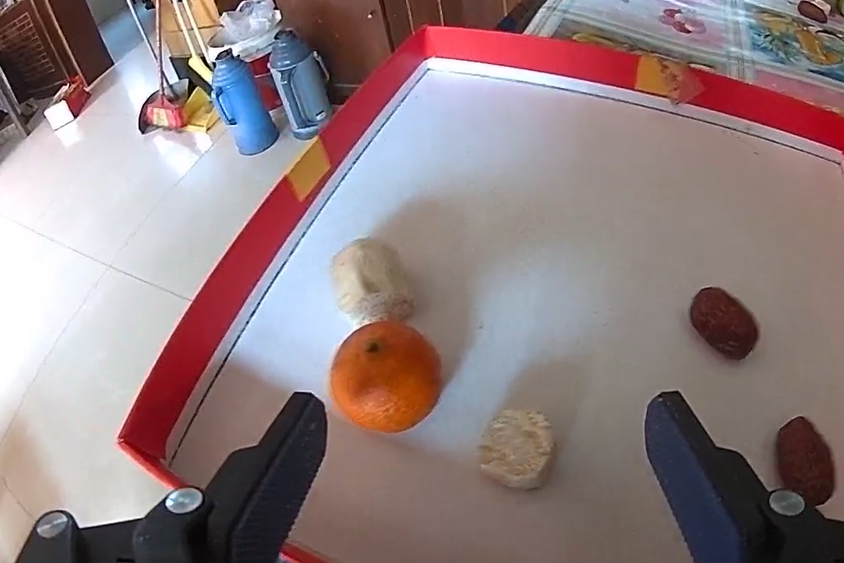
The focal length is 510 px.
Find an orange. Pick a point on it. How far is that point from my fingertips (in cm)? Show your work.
Where the fingertips would meet: pixel (482, 401), depth ≈ 13.1 cm
Orange: pixel (386, 374), depth ≈ 13.1 cm
Forward = object depth − fingertip depth = 13.1 − 13.1 = 0.0 cm
Right of the fingertips ≈ -2.5 cm
Down from the fingertips ≈ -0.7 cm
Distance = √(forward² + right² + down²) = √(0.0² + (-2.5)² + (-0.7)²) = 2.6 cm
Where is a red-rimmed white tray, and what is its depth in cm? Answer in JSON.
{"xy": [555, 207], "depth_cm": 20.6}
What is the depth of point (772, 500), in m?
0.069
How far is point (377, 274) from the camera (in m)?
0.159
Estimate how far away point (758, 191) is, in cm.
21.2
